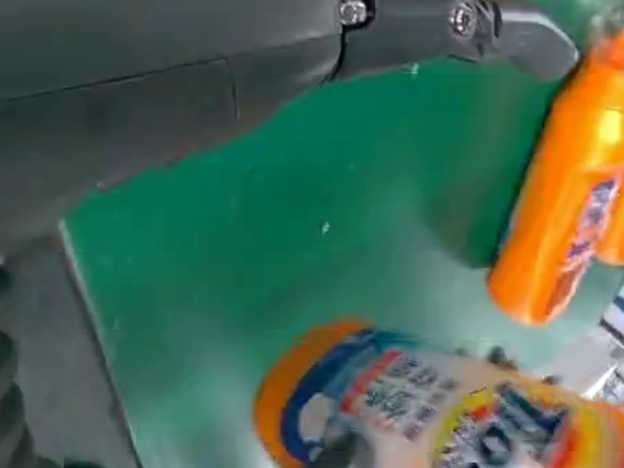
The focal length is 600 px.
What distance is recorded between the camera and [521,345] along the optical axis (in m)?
0.766

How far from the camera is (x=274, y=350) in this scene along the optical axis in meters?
0.411

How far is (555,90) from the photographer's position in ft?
1.281

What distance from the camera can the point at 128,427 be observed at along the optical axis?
37.7 cm

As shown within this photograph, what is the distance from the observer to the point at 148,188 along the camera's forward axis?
10.32 inches
